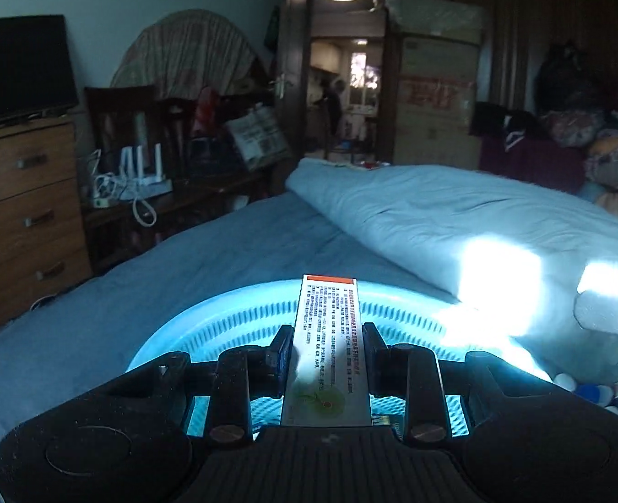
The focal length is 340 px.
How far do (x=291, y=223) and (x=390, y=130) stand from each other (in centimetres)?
112.0

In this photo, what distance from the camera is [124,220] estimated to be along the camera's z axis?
1270 mm

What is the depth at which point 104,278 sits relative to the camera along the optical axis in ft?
1.851

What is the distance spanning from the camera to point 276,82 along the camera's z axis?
2.063 m

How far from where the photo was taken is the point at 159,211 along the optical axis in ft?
4.270

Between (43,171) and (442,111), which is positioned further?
(442,111)

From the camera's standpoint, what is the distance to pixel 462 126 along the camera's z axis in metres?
1.484

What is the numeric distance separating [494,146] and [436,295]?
1181mm

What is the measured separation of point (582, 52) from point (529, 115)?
0.529 m

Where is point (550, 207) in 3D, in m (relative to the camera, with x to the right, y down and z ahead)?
(0.622, -0.114, 0.719)

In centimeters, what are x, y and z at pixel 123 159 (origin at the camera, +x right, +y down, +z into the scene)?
(-85.3, -41.3, 135.6)

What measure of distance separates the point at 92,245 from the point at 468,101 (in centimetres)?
182.9

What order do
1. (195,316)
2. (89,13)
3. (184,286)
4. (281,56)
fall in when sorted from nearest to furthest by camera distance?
(195,316), (184,286), (89,13), (281,56)

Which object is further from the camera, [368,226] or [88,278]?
[88,278]

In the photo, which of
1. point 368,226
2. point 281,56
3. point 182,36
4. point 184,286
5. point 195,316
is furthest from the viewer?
point 281,56

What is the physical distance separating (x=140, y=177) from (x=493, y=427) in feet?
5.117

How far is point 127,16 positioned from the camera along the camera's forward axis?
49.06 inches

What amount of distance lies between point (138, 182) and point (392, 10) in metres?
1.518

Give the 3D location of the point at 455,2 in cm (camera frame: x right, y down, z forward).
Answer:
(72.0, -126.3, 127.5)

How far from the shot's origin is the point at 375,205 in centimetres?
81.8

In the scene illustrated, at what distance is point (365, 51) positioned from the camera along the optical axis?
4173 millimetres

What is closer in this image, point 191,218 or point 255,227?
point 255,227

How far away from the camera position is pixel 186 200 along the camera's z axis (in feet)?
4.751
